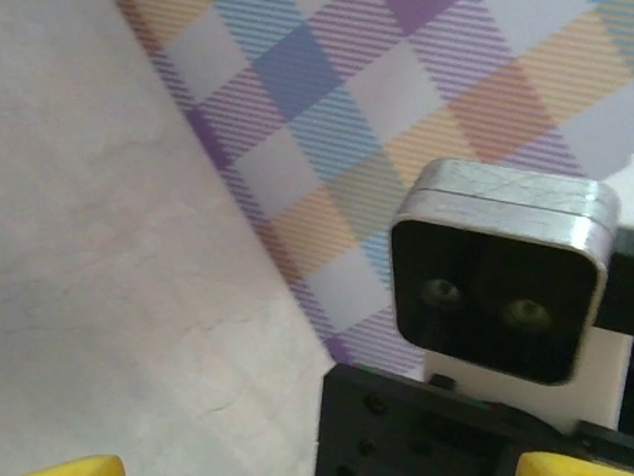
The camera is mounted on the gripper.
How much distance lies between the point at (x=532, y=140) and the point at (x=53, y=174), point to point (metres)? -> Approx. 0.497 m.
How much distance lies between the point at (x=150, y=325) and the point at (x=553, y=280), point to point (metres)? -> Approx. 0.355 m.
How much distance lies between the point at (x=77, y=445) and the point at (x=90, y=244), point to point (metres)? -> Approx. 0.152 m.
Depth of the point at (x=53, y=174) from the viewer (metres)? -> Approx. 0.411 m.
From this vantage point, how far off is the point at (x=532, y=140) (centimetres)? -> Approx. 63.9 cm.
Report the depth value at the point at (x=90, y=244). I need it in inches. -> Approx. 16.0 in.
